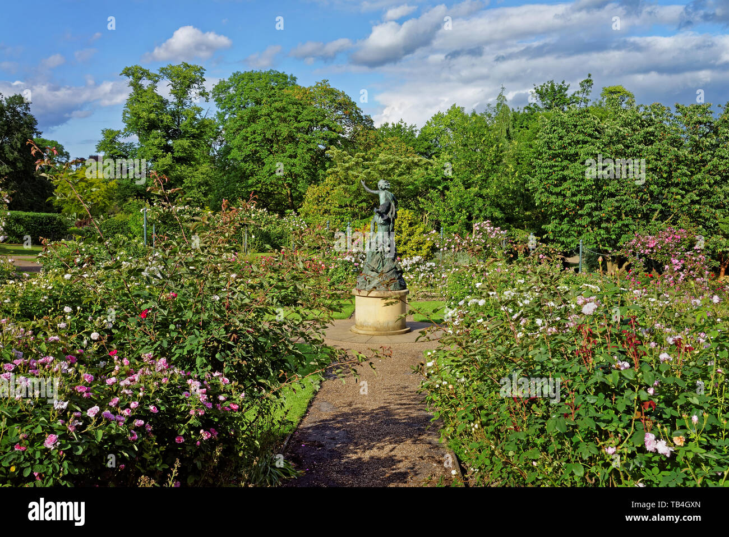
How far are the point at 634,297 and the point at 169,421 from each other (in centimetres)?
384

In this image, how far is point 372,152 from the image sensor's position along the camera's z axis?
3175cm

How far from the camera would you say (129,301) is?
4129 mm

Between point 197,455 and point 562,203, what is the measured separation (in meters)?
21.5

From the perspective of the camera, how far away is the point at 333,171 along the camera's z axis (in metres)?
28.7

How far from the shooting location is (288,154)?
107 ft

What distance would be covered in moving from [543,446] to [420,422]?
232 centimetres

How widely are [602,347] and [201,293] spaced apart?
2649mm

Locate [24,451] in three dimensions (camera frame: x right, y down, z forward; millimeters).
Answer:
(-1564, 845, 2455)

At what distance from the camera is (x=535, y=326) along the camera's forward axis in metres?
4.30

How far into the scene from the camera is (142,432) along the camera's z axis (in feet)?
9.71

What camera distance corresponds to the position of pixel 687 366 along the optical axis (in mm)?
3201

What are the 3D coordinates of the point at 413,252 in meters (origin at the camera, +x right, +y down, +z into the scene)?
(1.91, -0.61, 20.73)

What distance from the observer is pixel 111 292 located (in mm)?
4289

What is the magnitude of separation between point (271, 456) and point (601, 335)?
2.70m

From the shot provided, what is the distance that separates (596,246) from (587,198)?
213cm

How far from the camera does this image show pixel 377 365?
8.39m

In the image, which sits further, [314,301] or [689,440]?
[314,301]

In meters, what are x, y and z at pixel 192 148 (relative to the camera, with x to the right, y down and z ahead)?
(-10.17, -7.07, 31.53)
